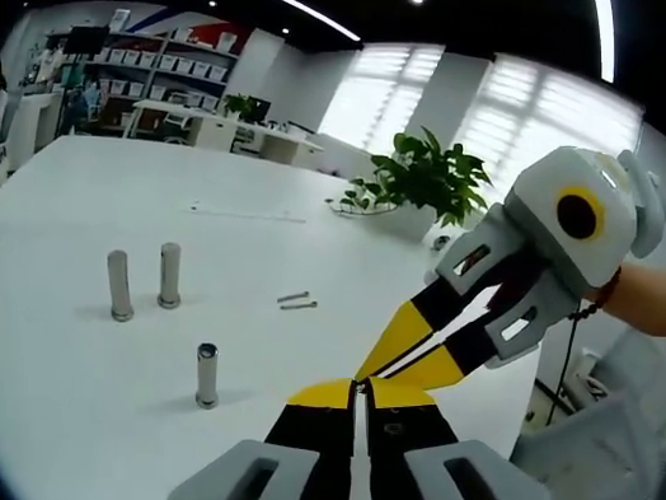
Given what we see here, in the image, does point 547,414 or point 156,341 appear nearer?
point 156,341

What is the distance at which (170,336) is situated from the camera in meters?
0.21

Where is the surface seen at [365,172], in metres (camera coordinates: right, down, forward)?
(0.405, -0.998, 3.341)

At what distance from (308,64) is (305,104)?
3.960 ft

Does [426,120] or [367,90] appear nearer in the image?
[426,120]

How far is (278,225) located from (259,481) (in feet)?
1.64

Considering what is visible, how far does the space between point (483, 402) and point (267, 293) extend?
0.32 m

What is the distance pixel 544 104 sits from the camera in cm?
170.0

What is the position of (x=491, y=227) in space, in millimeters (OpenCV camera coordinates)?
(91, -14, 136)

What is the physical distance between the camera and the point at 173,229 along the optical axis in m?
0.36

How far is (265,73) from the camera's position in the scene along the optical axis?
440.1cm

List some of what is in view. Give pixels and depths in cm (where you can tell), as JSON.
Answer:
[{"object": "short pin", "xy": [207, 374], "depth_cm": 15.2}, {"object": "tall pins", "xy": [120, 285]}]

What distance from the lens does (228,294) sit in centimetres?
29.4

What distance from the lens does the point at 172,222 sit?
376 mm

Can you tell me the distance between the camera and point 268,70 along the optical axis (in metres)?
4.42

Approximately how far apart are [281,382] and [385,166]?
0.71 meters

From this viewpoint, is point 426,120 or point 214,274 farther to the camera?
point 426,120

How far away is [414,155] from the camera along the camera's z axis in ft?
2.71
